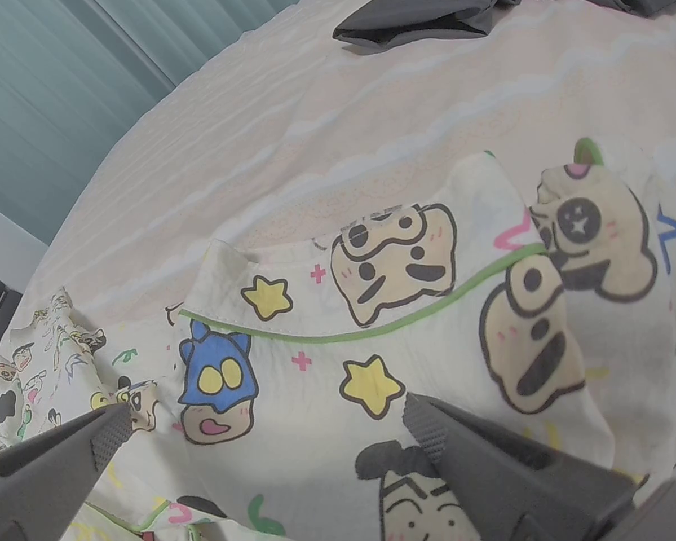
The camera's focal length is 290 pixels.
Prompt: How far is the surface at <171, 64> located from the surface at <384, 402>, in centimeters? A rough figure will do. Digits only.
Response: 152

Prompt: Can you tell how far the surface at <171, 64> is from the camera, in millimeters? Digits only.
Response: 991

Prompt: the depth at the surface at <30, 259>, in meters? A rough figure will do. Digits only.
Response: 1.34

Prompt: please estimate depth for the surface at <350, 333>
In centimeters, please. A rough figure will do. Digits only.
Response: 10

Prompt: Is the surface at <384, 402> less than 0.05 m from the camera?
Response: No.

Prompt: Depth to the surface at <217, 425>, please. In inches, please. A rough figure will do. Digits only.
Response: 4

